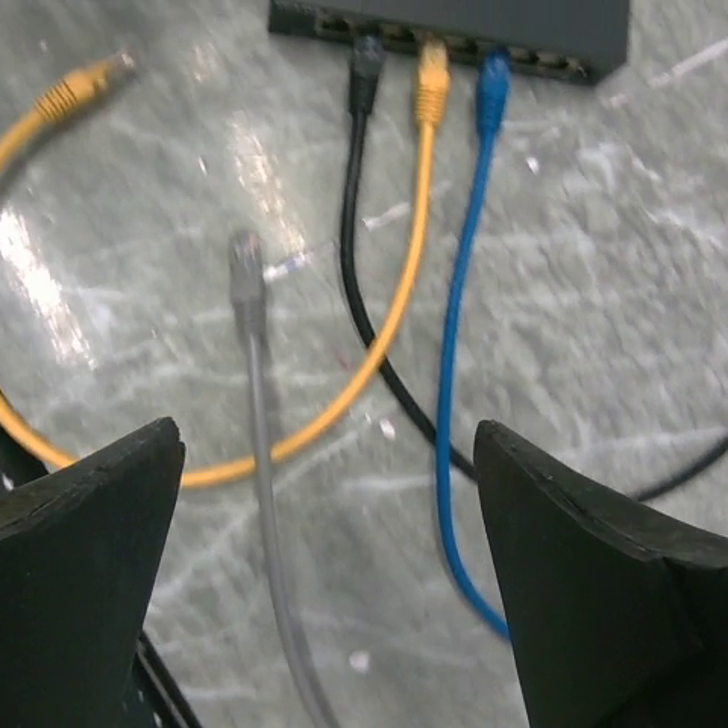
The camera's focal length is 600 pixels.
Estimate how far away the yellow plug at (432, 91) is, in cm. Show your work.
Physical span ≈ 3.5 cm
Edge pixels: (430, 124), (436, 40)
Span in pixels = √((436 − 430)² + (124 − 40)²) = 84 px
Depth = focal length × physical span ÷ span in pixels = 600 × 3.5 ÷ 84 = 25.0 cm
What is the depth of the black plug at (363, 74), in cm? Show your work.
Physical span ≈ 3.3 cm
Edge pixels: (355, 114), (372, 36)
Span in pixels = √((372 − 355)² + (114 − 36)²) = 80 px
Depth = focal length × physical span ÷ span in pixels = 600 × 3.3 ÷ 80 = 24.8 cm
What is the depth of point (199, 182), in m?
0.253
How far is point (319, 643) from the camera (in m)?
0.267
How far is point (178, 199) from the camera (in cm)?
25.1
